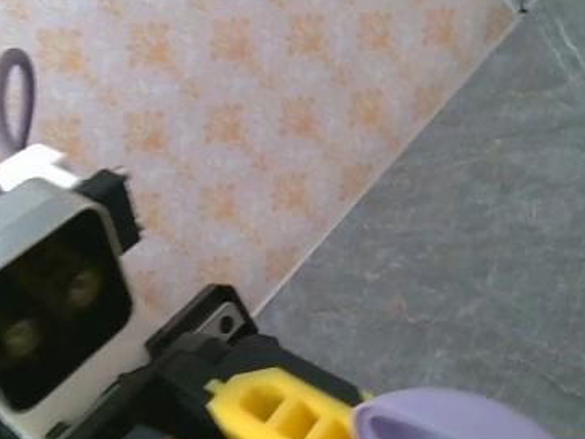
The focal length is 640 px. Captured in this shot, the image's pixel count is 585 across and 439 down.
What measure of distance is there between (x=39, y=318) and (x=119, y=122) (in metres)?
0.587

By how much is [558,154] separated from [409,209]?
0.498ft

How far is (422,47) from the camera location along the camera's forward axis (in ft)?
2.728

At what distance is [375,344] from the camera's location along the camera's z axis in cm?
57.0

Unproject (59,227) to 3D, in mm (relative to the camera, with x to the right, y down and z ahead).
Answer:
(-51, 2, 135)

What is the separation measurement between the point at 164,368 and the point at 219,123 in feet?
1.946

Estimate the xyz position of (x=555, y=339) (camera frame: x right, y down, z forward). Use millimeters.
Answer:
(182, 84, 456)

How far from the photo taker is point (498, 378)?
0.465 meters

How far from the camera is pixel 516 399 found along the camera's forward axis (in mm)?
444

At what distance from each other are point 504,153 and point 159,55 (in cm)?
37.5

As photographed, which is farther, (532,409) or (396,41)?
(396,41)

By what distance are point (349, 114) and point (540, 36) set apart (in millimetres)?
229

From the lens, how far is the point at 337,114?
31.67 inches

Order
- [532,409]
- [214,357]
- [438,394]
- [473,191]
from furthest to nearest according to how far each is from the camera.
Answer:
[473,191]
[532,409]
[214,357]
[438,394]

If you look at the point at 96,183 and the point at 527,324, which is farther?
the point at 527,324

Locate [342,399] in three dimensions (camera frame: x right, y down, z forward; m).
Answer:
(0.012, 0.044, 0.155)

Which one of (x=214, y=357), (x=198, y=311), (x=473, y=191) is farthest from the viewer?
(x=473, y=191)

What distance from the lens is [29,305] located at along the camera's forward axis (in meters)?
0.135

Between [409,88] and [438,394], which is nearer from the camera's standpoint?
[438,394]

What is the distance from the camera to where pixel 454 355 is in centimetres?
50.3

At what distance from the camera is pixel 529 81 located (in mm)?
682

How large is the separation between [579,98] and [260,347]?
540 mm

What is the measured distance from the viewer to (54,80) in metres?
0.655
